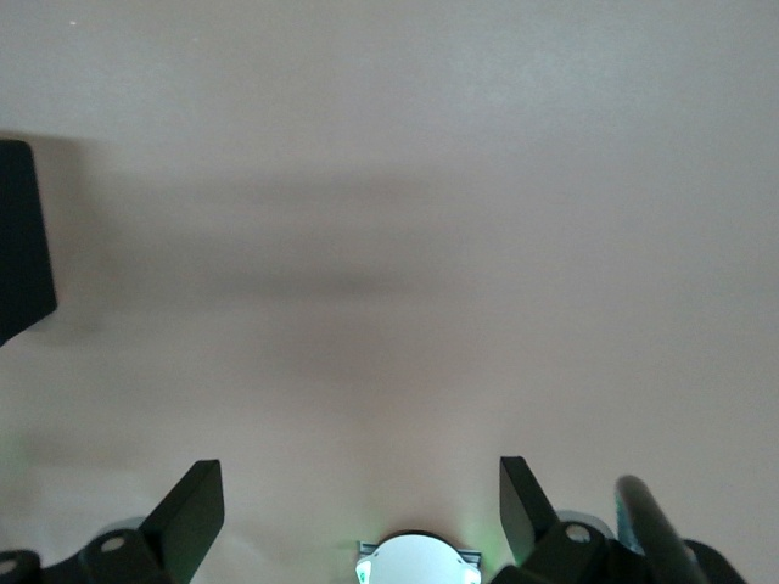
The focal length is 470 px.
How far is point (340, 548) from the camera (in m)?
0.736
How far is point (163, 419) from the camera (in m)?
0.687
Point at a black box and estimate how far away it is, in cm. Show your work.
Position in the image: (22, 243)
Opposite edges: (28, 145), (28, 327)
Span in the image = 327 - 145 = 182 px
Real span ≈ 22.4 cm
Depth = focal length × real span / span in the image = 470 × 22.4 / 182 = 57.8 cm
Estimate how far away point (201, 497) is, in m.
0.132
